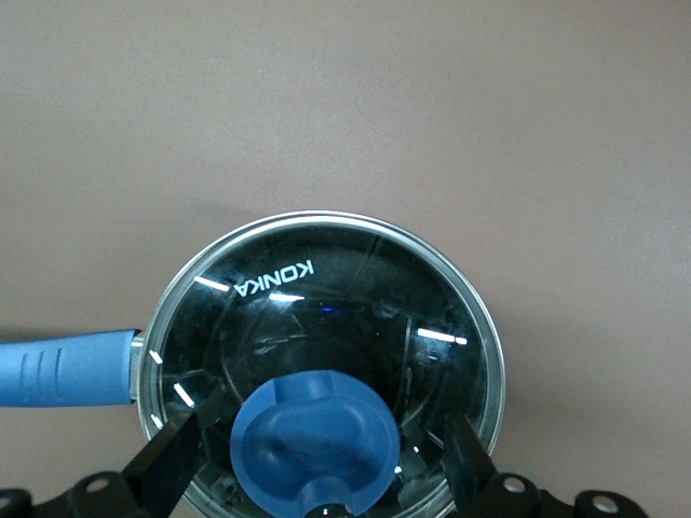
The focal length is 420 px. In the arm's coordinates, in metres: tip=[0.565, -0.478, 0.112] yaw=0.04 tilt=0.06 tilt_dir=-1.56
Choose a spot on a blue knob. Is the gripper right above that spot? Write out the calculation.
Blue knob: pixel (316, 434)
Going straight down, the gripper lands at: (322, 421)
Error right in the picture ≈ 0.000 m
Error up in the picture ≈ 0.008 m (as if seen from straight overhead; perspective puts the point's pixel below the landing spot)
Picture right, in the arm's axes = (cos(yaw), sin(yaw)) = (cos(0.04), sin(0.04)) = (0.999, 0.040)
Picture up, in the arm's axes = (-sin(yaw), cos(yaw)) = (-0.040, 0.999)
Move = error right * picture right + error up * picture up = 0.000 * (0.999, 0.040) + 0.008 * (-0.040, 0.999) = (0.000, 0.008) m
Goal = tip + move = (0.565, -0.478) + (0.000, 0.008) = (0.565, -0.470) m
Length of the move = sqrt(0.000^2 + 0.008^2) = 0.008 m
Lined up (within 0.02 m)? 0.008 < 0.02, so yes
